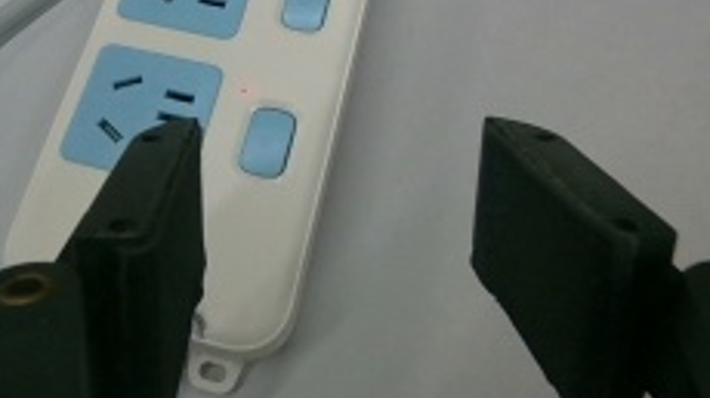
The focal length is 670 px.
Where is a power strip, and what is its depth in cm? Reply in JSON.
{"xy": [226, 35], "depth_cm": 17.9}
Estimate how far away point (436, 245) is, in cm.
18.7
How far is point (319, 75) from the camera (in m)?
0.175
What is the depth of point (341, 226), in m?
0.190
